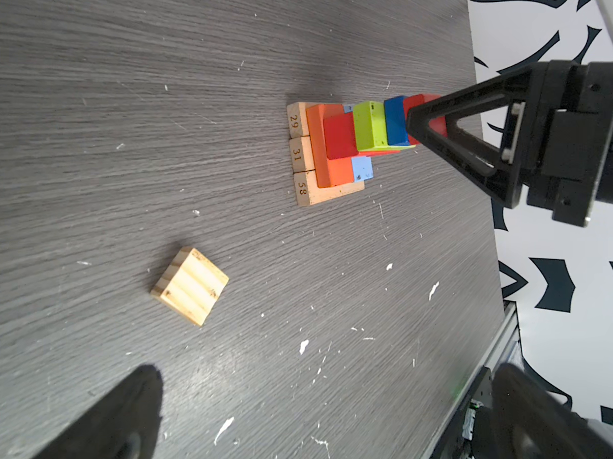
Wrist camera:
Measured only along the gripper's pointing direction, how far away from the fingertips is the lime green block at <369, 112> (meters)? The lime green block at <369, 112> is 0.160 m ahead.
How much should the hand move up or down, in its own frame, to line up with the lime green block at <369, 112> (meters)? The up/down move of the end effector in its own frame that lines it up with the lime green block at <369, 112> is 0.030 m up.
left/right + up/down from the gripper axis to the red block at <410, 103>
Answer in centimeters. To line the gripper up with the red block at <410, 103> in its own frame, it should move 6.0 cm right and 3.5 cm up.
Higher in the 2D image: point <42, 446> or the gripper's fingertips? The gripper's fingertips are higher in the 2D image.
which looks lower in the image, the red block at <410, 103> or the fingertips The fingertips are lower in the image.
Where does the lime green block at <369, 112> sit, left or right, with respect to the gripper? Pretty sure it's right.
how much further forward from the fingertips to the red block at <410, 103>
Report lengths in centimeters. It's 15.9 cm.
